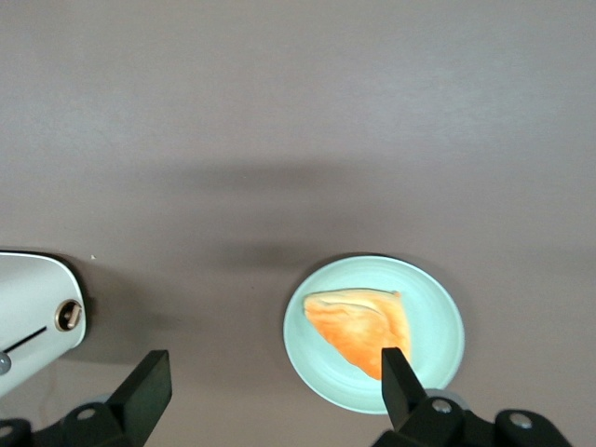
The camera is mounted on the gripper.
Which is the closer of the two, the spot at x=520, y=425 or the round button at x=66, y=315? The spot at x=520, y=425.
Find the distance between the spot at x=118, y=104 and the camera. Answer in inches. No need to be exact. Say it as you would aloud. Sixteen inches.
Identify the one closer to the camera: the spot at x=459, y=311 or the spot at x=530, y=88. The spot at x=530, y=88.
